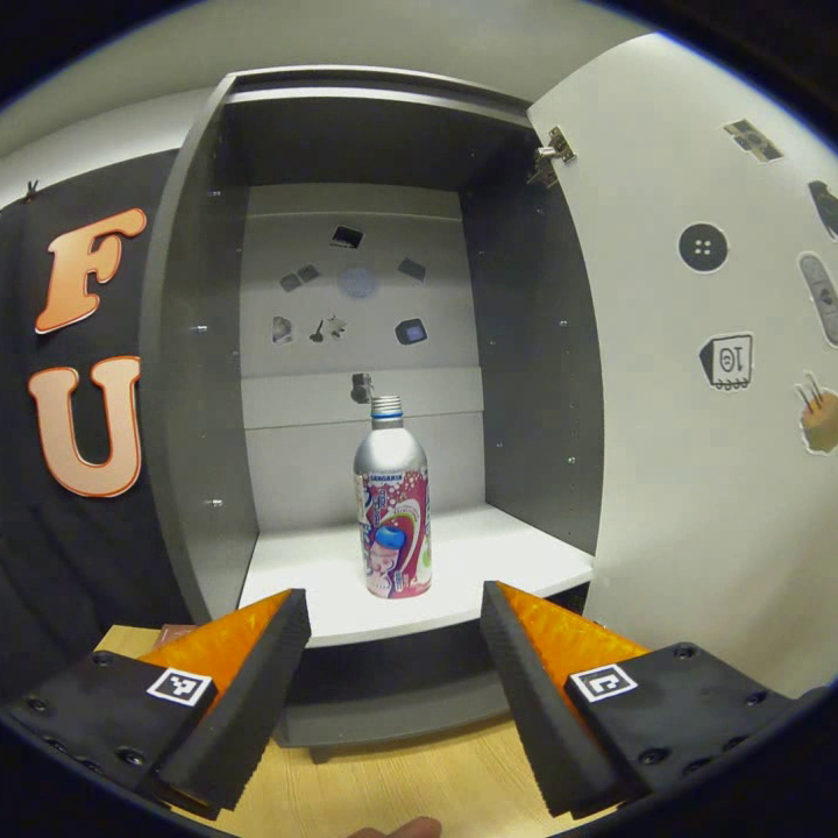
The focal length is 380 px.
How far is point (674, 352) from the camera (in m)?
0.227
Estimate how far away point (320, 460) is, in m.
0.549
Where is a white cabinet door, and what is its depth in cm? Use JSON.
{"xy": [696, 466], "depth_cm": 21.2}
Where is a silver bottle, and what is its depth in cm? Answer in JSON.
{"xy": [393, 512], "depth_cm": 30.0}
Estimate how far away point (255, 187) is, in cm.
49.7
